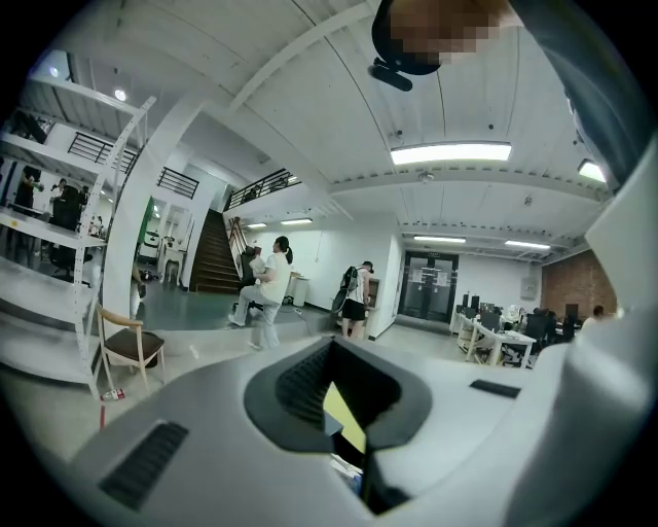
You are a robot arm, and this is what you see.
the spot at (279,212) camera range ... 4.0 metres.
the spot at (441,299) range from camera ... 4.1 metres.
distance from the spot at (279,212) to the spot at (218,302) ... 2.8 metres.
the spot at (422,167) distance from the spot at (263,199) ... 3.5 metres.
estimated 3D distance, the spot at (249,254) to the spot at (222,166) ... 4.5 metres.
depth excess of the spot at (263,199) over the spot at (249,254) ... 1.2 metres.
distance camera to the spot at (218,302) ... 2.2 metres.
the spot at (222,166) depth value ... 4.3 metres.
